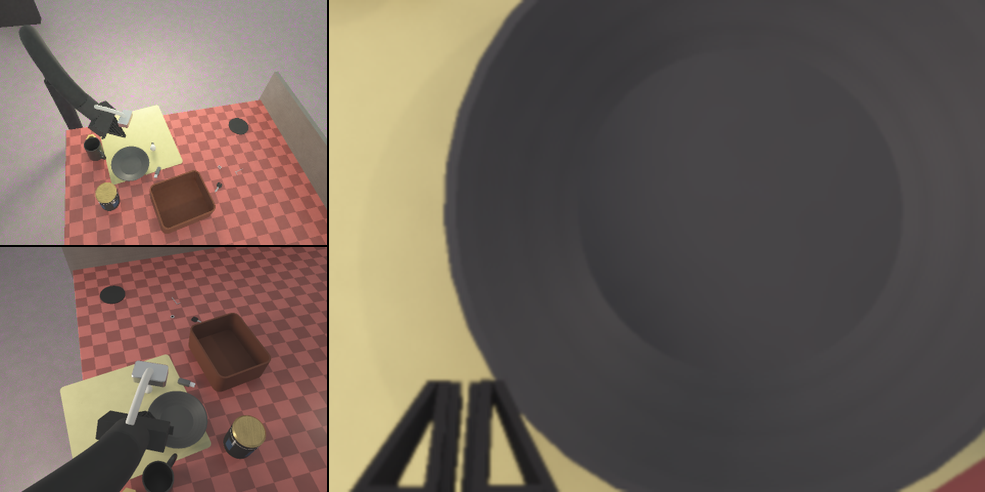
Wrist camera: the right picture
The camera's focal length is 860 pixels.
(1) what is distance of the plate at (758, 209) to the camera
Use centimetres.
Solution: Roughly 24.3 centimetres from the viewpoint.
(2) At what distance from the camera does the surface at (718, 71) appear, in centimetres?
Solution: Depth: 24.3 centimetres.
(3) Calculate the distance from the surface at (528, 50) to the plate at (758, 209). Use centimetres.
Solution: roughly 7.6 centimetres
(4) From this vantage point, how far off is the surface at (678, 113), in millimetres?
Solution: Somewhere near 241 millimetres.
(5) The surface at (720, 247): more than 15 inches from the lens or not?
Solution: no
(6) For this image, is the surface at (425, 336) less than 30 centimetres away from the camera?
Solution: yes
